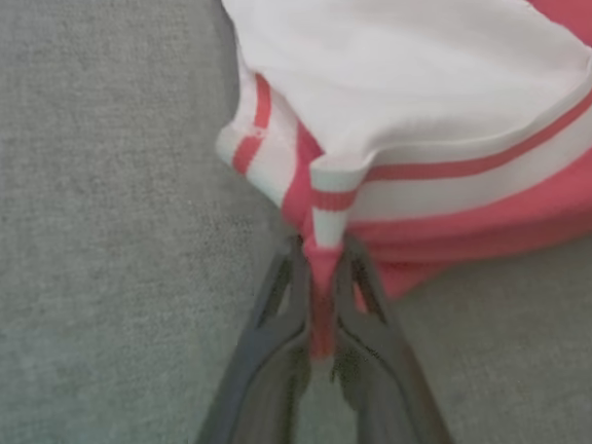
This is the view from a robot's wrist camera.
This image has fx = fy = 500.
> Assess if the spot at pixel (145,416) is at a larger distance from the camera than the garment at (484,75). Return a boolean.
False
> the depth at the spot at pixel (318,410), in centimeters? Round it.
11 cm from the camera.
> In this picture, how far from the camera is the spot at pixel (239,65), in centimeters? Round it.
That's 14 cm.
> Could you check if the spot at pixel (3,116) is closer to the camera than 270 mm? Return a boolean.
True
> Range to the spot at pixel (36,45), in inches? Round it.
6 in, roughly.
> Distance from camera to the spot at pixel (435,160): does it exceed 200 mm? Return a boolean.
False
